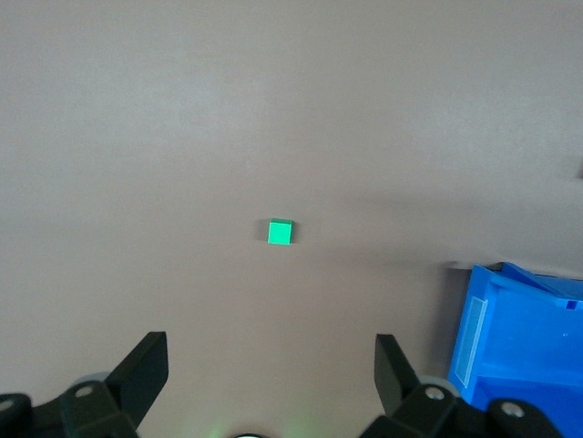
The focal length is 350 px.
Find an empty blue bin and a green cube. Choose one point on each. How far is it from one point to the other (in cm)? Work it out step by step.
Empty blue bin: pixel (527, 338), depth ≈ 61.7 cm
Green cube: pixel (280, 232), depth ≈ 56.3 cm
Difference in the image plane ≈ 47.4 cm
Depth difference = 61.7 - 56.3 = 5.4 cm
Total distance = √(difference in the image plane² + depth difference²) = √(47.4² + 5.4²) = 47.7 cm
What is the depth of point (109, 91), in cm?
55.7
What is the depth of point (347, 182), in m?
0.58
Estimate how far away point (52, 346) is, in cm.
64.2
